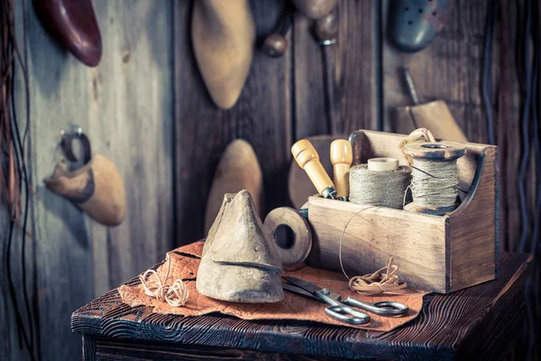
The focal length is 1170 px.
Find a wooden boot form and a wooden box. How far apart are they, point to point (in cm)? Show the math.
Wooden boot form: at (240, 256), depth ≈ 150.5 cm
Wooden box: at (411, 232), depth ≈ 155.3 cm
Offset in the image plane ≈ 22.8 cm
Depth offset = 155.3 - 150.5 = 4.8 cm
Straight-line distance = sqrt(offset in the image plane^2 + depth offset^2) = sqrt(22.8^2 + 4.8^2) = 23.3 cm
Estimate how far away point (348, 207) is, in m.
1.63
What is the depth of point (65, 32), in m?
2.00
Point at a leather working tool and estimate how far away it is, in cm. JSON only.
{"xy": [343, 304], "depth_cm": 149.3}
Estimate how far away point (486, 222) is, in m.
1.60
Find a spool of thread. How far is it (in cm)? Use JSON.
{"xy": [434, 176], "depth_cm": 155.9}
